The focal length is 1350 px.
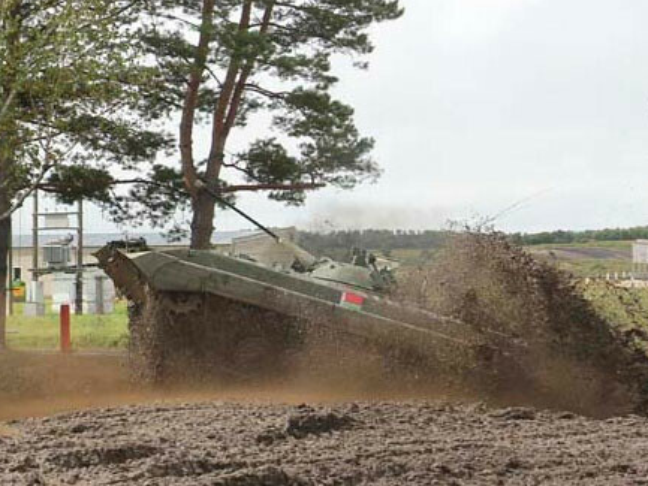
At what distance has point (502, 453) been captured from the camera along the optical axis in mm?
10384

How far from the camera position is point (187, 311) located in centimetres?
1498

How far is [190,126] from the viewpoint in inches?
914

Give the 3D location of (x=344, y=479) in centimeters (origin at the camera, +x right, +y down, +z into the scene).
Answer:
(15, 166, 948)

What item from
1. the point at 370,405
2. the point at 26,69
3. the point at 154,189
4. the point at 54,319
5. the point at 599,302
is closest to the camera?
the point at 370,405

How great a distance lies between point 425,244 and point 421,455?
18.6 ft

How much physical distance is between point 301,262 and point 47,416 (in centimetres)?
405

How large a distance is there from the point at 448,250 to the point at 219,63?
8.94 meters

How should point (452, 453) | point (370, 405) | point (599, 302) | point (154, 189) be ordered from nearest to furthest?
point (452, 453), point (370, 405), point (599, 302), point (154, 189)

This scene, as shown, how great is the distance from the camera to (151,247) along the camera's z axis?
51.4 feet

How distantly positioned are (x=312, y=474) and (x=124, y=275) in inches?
240

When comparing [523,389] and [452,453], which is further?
[523,389]

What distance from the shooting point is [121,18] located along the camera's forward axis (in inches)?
808

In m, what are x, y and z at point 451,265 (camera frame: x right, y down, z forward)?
(1.39, 0.25, 14.90)

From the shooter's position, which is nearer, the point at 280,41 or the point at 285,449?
the point at 285,449

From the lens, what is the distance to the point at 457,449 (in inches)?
416

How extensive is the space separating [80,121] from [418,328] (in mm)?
8121

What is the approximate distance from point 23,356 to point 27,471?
7.62 m

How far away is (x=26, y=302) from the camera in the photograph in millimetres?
38814

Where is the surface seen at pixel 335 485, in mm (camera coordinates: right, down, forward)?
(81, 1684, 9370)

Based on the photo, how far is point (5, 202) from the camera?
2125cm

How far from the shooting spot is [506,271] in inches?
578

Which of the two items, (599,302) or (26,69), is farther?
(26,69)
